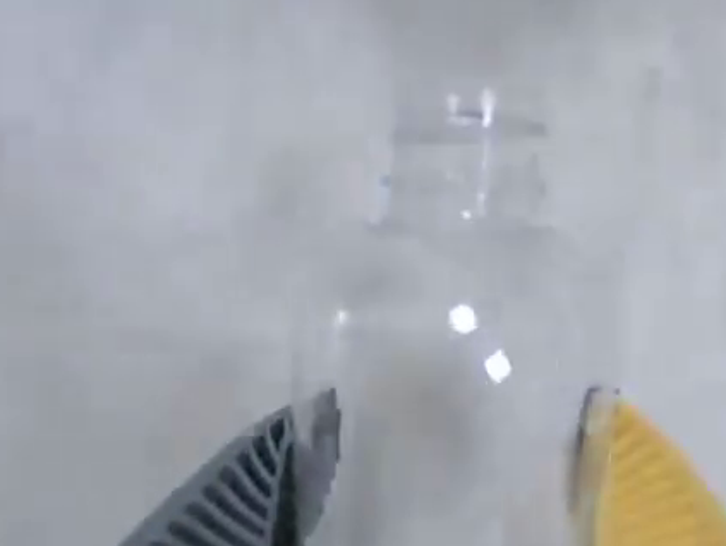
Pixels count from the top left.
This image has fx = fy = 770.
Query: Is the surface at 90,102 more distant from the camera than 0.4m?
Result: No.
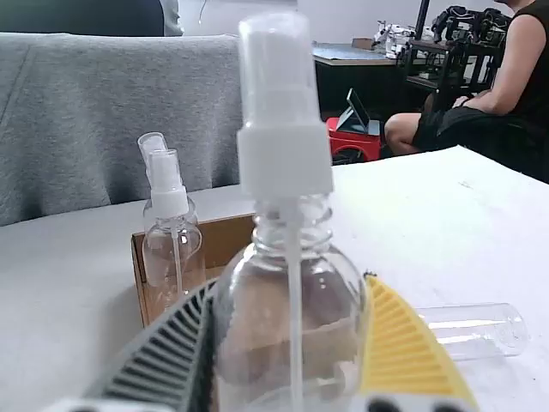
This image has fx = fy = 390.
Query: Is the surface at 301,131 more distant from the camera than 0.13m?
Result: No.
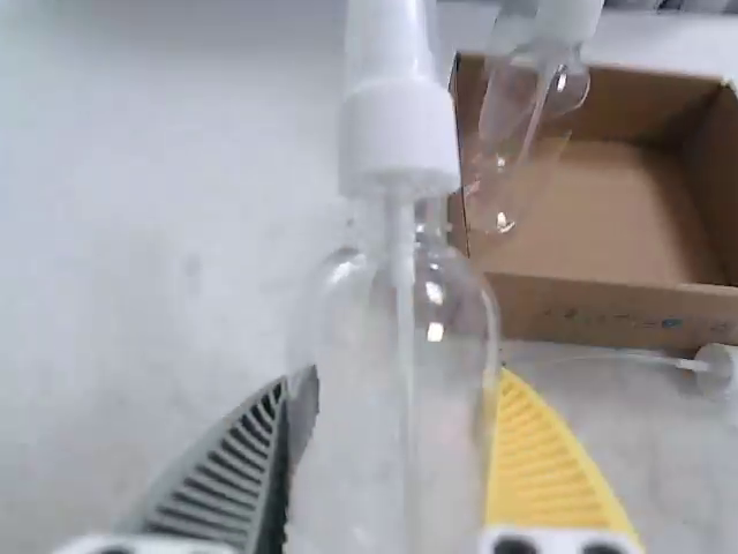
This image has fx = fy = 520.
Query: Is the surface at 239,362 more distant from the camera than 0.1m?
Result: Yes.
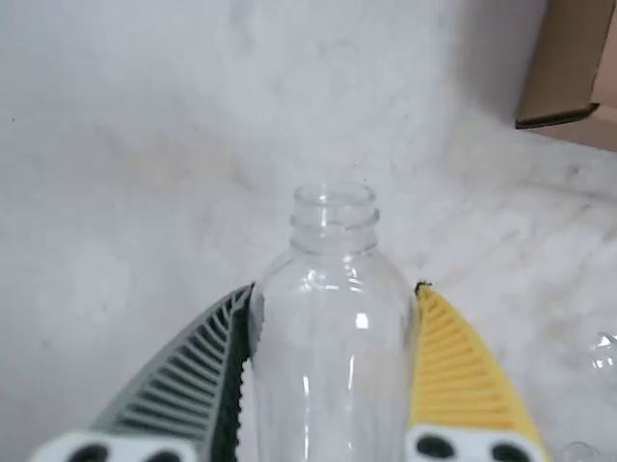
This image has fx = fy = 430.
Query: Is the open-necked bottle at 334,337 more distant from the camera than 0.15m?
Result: No.
